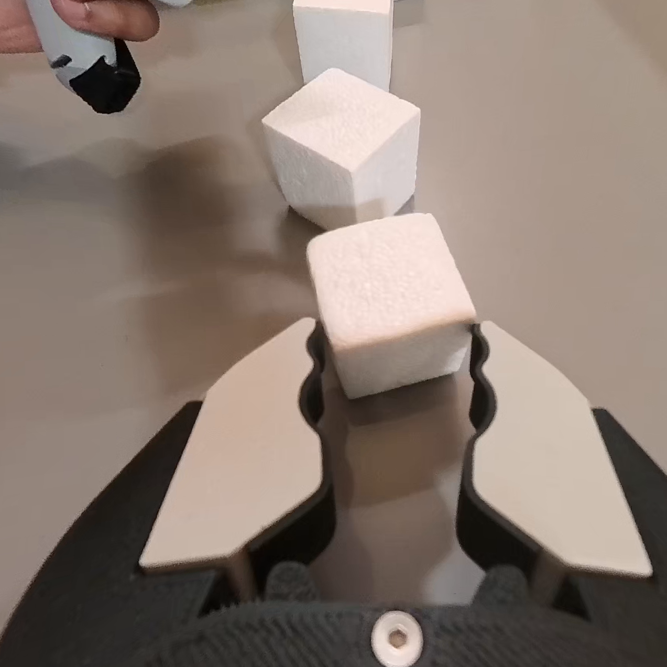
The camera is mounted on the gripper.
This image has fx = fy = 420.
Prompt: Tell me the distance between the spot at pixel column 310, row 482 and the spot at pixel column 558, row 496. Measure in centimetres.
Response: approx. 4.3 cm

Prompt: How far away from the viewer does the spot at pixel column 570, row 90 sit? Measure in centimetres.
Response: approx. 25.4 cm

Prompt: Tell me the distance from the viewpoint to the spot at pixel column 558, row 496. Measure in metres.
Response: approx. 0.067 m

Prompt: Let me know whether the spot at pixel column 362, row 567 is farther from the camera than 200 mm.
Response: no

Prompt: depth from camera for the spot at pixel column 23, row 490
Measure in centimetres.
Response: approx. 17.6 cm

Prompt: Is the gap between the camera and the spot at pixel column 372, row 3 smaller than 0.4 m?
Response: yes

